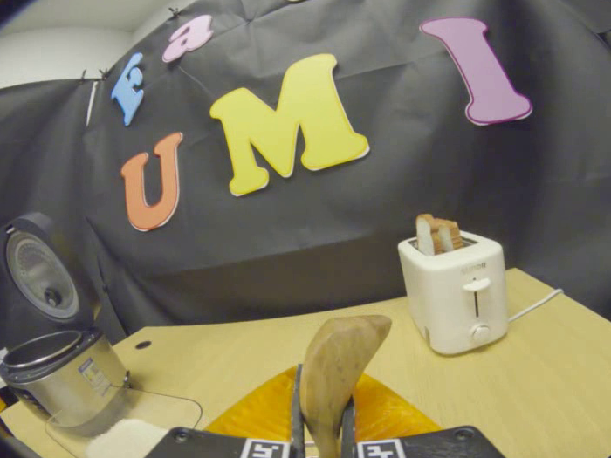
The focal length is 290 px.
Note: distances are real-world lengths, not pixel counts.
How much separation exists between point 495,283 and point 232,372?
1.528 ft

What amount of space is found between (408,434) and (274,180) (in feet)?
2.13

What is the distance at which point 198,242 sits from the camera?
783 mm

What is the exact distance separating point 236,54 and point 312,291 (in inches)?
31.83

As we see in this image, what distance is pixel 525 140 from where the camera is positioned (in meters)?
0.43

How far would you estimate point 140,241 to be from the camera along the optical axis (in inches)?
36.04

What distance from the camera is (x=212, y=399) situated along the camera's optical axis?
0.36 meters

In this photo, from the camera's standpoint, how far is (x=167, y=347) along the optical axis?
0.63m

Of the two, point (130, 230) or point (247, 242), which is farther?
point (130, 230)

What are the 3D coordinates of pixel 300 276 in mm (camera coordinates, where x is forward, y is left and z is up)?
(670, 11, -127)

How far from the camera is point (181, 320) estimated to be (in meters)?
0.86

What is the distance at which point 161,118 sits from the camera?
865mm

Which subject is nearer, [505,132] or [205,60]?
[505,132]

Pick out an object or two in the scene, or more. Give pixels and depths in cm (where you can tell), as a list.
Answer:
- wooden spoon [334,384]: 8.9 cm
- table [573,393]
- white toaster [456,293]: 32.6 cm

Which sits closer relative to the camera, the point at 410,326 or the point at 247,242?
the point at 410,326

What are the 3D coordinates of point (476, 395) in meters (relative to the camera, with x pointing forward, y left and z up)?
(0.236, -0.200, -0.214)

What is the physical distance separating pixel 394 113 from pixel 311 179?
24.3 centimetres

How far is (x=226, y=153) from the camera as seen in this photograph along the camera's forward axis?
2.431 feet
